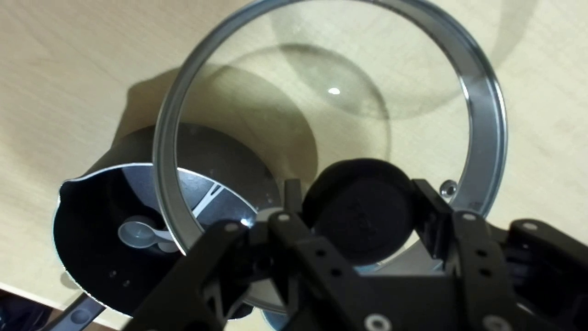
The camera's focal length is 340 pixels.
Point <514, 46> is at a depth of 31.0 centimeters.
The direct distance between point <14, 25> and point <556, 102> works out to 51.7 centimeters.
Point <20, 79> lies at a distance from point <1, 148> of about 9.4 centimeters.
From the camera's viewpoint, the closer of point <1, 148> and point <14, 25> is point <14, 25>.
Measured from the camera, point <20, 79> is 32.7 centimeters away.
